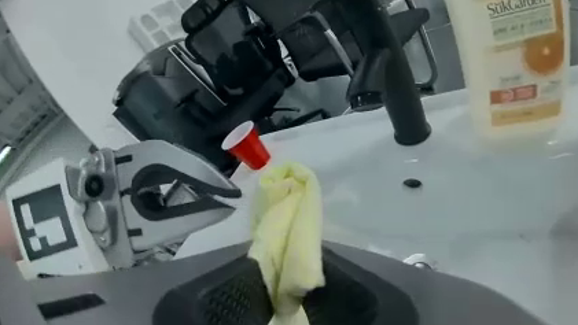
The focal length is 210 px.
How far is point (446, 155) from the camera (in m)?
0.194
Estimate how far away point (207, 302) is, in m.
0.052
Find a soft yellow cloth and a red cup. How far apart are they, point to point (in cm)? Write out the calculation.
Soft yellow cloth: at (286, 250), depth ≈ 8.7 cm
Red cup: at (243, 141), depth ≈ 35.8 cm
Gap in the image plane ≈ 9.5 cm
Depth gap = 35.8 - 8.7 = 27.1 cm
Total distance = sqrt(gap in the image plane^2 + depth gap^2) = sqrt(9.5^2 + 27.1^2) = 28.7 cm
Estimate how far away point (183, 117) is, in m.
1.205
